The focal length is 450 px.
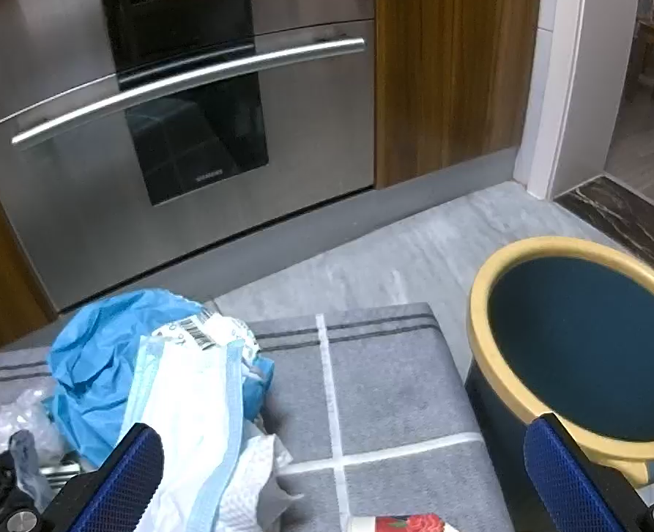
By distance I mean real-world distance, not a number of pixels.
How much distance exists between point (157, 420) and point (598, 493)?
0.247 meters

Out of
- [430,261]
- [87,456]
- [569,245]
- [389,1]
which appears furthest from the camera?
[430,261]

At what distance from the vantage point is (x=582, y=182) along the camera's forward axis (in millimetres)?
1043

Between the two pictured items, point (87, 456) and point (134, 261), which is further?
point (134, 261)

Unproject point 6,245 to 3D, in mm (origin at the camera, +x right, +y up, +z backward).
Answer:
(-445, 37, -511)

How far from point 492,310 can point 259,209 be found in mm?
442

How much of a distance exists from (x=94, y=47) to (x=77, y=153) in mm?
140

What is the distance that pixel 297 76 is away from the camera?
62.6 centimetres

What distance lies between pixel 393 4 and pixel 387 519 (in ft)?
2.270

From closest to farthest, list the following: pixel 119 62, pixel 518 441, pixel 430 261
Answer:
pixel 518 441 → pixel 119 62 → pixel 430 261

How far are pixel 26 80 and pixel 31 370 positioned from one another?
340 millimetres

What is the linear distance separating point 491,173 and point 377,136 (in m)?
0.374

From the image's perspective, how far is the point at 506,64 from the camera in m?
0.824

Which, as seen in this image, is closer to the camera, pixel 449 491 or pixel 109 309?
pixel 449 491

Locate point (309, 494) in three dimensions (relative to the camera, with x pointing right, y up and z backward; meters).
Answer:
(-0.014, -0.159, -0.287)

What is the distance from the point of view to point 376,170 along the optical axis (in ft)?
2.667

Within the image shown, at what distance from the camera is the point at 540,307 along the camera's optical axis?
0.461 m

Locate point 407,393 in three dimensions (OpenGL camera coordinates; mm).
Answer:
(64, -101, -345)

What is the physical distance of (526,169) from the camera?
39.58 inches

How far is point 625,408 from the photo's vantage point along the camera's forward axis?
1.376 ft

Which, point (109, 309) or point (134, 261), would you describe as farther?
point (134, 261)

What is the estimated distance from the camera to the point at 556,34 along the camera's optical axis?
768 millimetres

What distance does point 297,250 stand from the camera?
0.825 metres
